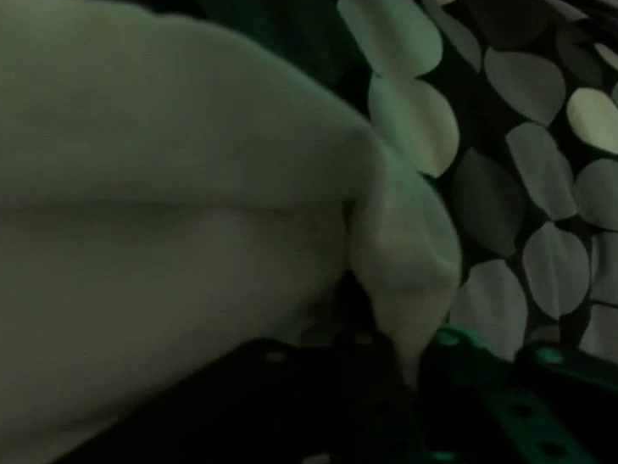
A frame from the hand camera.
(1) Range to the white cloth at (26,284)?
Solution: In this image, the depth of the white cloth at (26,284) is roughly 12.9 cm.
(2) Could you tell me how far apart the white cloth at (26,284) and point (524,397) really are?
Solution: The actual distance between the white cloth at (26,284) and point (524,397) is close to 10.0 cm.
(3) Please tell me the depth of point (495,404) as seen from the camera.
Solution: Point (495,404) lies at roughly 10.0 cm from the camera.
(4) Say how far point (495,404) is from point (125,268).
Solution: Straight-line distance, point (495,404) to point (125,268): 8.2 cm.
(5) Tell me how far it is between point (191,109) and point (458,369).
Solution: The distance from point (191,109) to point (458,369) is 7.7 cm.
